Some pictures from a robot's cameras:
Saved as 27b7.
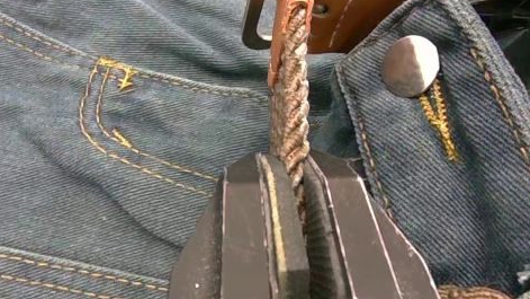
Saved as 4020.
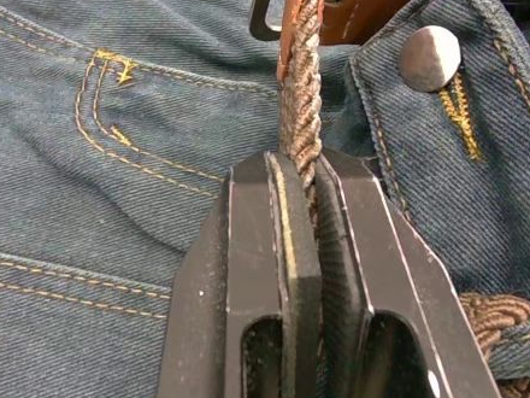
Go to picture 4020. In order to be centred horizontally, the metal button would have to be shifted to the left.
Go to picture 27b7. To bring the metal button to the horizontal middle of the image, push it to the left.
